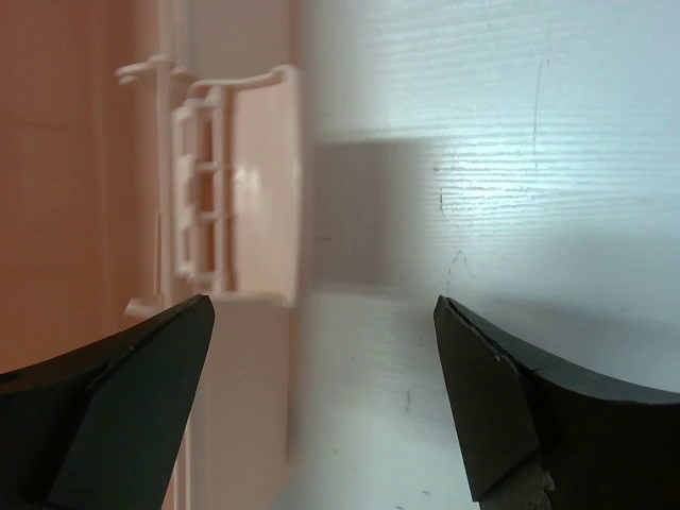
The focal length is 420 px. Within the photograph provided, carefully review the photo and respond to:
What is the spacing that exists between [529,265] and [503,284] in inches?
0.65

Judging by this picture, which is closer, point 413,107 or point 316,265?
point 413,107

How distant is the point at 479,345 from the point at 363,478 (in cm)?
20.0

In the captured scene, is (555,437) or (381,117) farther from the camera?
(381,117)

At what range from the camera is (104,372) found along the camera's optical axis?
0.084m

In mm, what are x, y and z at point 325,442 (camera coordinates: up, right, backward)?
(-120, -10, -275)

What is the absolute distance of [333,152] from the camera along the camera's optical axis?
10.09 inches

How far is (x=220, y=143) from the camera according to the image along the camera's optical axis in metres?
0.169

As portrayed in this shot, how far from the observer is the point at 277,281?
0.164m

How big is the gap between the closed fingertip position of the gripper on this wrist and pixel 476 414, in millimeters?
63

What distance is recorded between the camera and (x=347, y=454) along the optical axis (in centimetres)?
26.9

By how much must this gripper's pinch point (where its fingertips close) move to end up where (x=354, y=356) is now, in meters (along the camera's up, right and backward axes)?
(-0.043, 0.015, -0.112)

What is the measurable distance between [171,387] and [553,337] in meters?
0.183

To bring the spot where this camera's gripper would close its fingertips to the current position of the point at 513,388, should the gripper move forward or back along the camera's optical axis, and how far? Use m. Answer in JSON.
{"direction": "back", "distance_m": 0.065}

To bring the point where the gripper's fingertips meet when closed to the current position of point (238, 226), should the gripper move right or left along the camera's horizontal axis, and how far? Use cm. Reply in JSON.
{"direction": "left", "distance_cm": 3.5}

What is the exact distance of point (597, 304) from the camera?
0.662ft

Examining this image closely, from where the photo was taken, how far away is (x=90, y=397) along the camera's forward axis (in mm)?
78

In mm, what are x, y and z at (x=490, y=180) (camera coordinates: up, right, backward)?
(43, 79, -219)

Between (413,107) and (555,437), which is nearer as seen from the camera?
(555,437)

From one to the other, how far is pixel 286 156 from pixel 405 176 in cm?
9.9

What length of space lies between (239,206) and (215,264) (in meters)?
0.026

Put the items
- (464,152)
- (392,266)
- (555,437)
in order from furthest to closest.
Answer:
(392,266) > (464,152) > (555,437)

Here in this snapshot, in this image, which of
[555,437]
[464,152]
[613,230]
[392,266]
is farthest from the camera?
[392,266]

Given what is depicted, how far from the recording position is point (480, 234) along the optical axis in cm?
22.3

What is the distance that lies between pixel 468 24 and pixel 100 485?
24.6 cm

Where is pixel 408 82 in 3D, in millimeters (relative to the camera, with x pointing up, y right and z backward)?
(101, 38, -233)

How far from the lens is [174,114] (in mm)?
170
